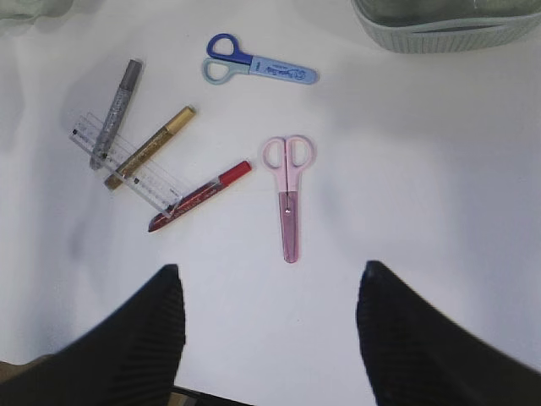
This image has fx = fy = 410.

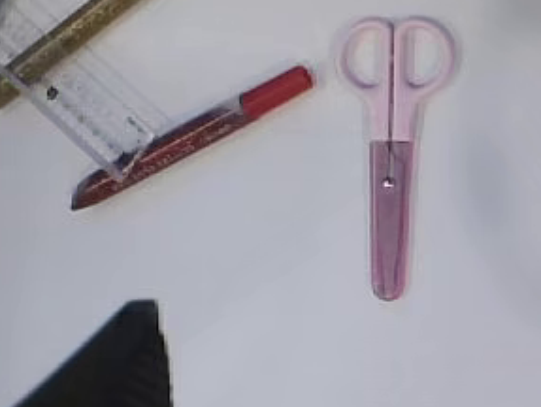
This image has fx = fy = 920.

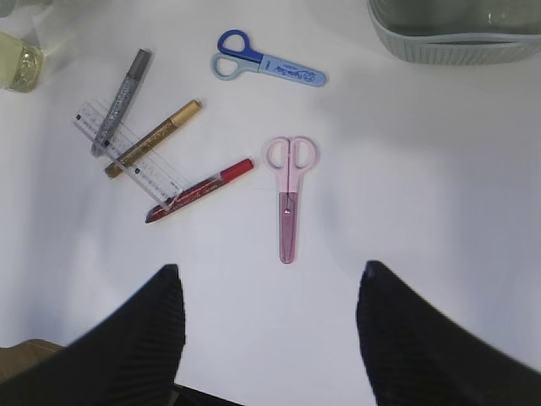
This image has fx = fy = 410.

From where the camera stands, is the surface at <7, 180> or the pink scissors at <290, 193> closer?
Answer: The pink scissors at <290, 193>.
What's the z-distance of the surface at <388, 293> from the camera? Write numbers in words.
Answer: Ninety-six millimetres.
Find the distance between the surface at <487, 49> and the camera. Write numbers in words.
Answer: Three hundred eight millimetres.
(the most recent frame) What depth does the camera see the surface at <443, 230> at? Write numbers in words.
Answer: Three hundred sixty-five millimetres.
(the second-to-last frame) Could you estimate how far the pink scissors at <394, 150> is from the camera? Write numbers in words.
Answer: Four hundred one millimetres.
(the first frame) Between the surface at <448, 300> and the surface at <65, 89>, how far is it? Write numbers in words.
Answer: Four hundred seventy-six millimetres.
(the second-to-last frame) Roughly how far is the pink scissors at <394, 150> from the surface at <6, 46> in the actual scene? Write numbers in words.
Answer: Two hundred seven millimetres.
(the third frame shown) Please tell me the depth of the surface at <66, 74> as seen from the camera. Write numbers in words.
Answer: Five hundred two millimetres.
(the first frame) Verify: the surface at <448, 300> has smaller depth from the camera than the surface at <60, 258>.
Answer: Yes.
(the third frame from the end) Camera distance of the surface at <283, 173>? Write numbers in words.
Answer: Four hundred nine millimetres.
